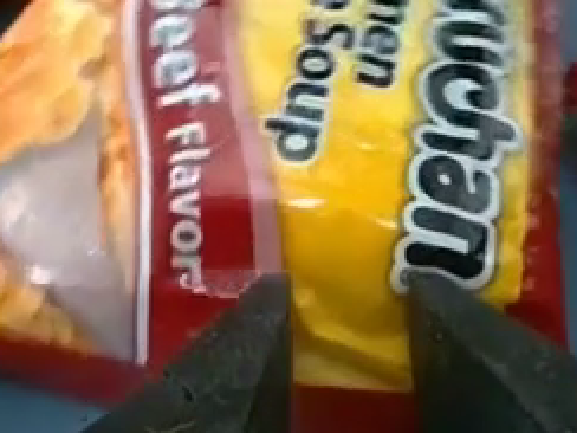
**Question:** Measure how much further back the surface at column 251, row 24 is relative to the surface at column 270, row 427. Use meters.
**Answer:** 0.038

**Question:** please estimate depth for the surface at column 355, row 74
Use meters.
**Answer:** 0.113

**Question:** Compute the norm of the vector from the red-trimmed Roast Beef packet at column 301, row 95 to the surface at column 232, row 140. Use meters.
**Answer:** 0.012

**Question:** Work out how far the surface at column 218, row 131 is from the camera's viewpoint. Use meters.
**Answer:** 0.110

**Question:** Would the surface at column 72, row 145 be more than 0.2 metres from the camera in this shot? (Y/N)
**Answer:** N

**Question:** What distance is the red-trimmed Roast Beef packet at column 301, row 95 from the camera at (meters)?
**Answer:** 0.111

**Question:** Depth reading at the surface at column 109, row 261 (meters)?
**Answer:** 0.110

